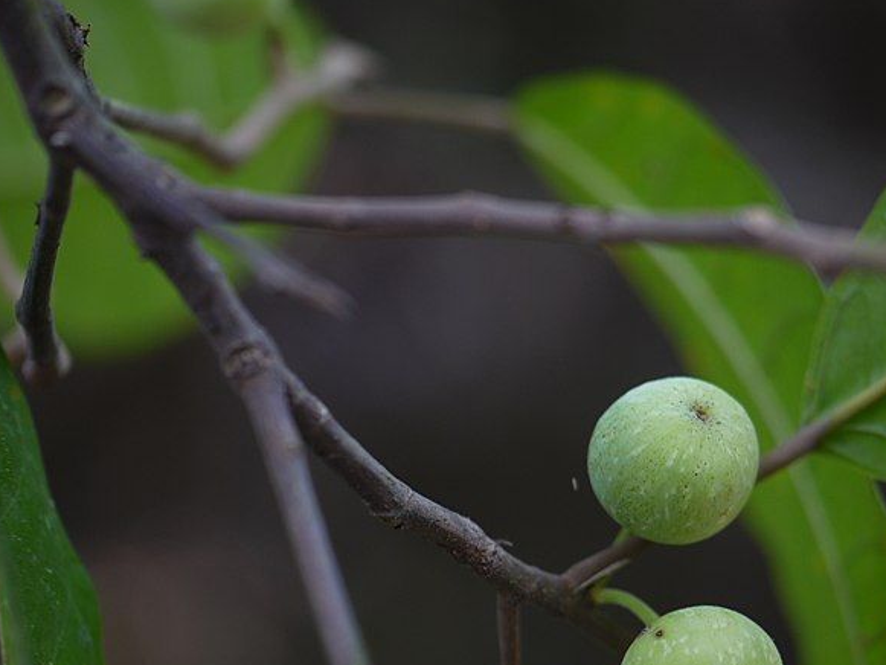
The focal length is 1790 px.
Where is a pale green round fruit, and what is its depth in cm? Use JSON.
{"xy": [673, 459], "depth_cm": 15.3}
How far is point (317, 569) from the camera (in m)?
0.133
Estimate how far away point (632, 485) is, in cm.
15.4
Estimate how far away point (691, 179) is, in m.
0.226
